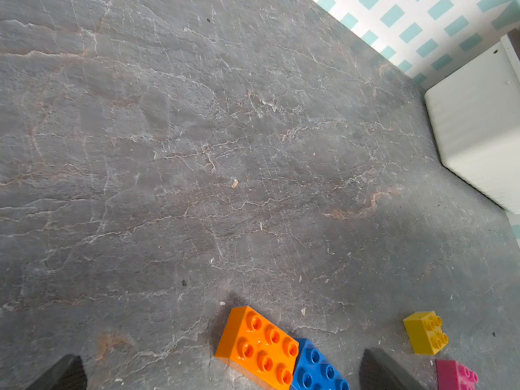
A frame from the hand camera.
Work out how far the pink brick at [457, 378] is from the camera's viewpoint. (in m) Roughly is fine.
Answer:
The depth is 0.28 metres.
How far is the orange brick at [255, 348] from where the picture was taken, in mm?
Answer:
Roughly 175 millimetres from the viewpoint.
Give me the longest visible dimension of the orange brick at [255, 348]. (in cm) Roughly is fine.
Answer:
Best guess, 5 centimetres.
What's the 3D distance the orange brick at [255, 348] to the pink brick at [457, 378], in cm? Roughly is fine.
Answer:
About 25 centimetres, straight-line.
